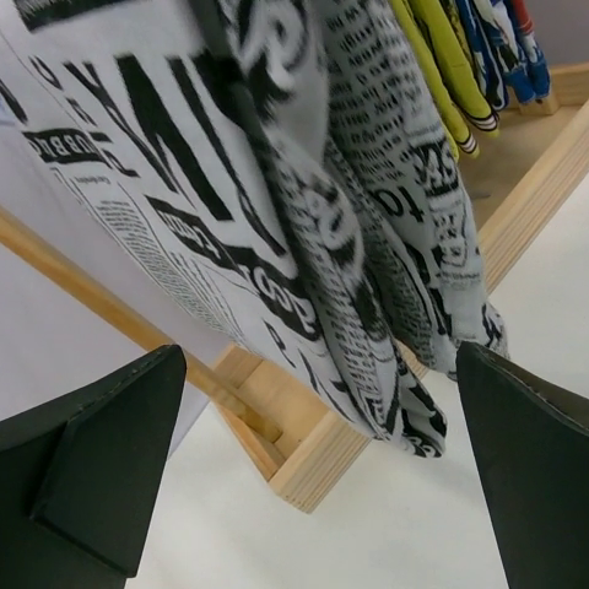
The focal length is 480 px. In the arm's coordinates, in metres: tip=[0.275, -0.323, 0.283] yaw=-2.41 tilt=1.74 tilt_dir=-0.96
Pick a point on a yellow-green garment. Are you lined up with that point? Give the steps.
Yellow-green garment: at (433, 21)
Where the gripper would land, going straight down: below the picture
Error right in the picture ≈ 0.100 m
Error up in the picture ≈ 0.340 m
Picture right, in the arm's axes = (cos(yaw), sin(yaw)) = (cos(-2.41), sin(-2.41)) = (-0.744, -0.668)
Picture up, in the arm's axes = (-sin(yaw), cos(yaw)) = (0.668, -0.744)
Move = error right × picture right + error up × picture up = 0.100 × (-0.744, -0.668) + 0.340 × (0.668, -0.744) = (0.153, -0.320) m
Target = tip + move = (0.275, -0.323) + (0.153, -0.320) = (0.428, -0.643) m
Length of the move = √(0.153² + (-0.320)²) = 0.355 m
Lined up (within 0.02 m)? 0.355 ≥ 0.02, so no
